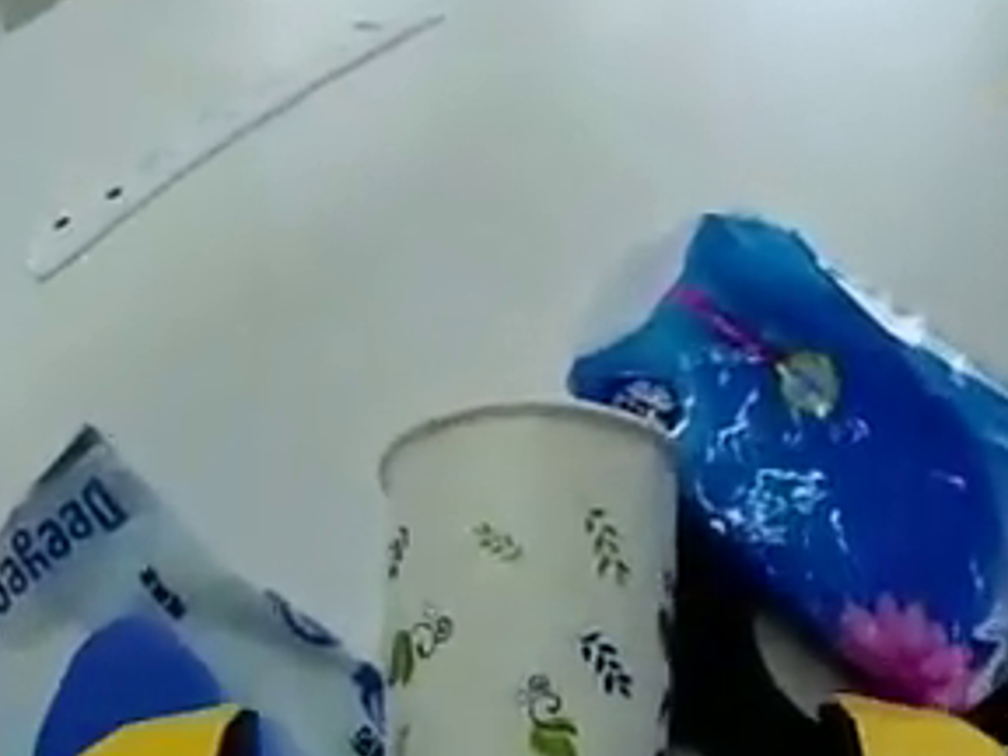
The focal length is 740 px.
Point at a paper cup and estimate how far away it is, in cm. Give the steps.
Location: (533, 512)
Edges: (386, 631), (659, 631)
Size in the image = 659 - 386 = 273 px
True size ~ 4.9 cm
Distance from the camera = focal length * true size / size in the image = 740 * 4.9 / 273 = 13.3 cm
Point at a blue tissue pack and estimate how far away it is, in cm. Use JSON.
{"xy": [922, 512], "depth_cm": 15.5}
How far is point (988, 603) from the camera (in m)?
0.140
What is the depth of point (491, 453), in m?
0.134
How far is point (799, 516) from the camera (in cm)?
16.3
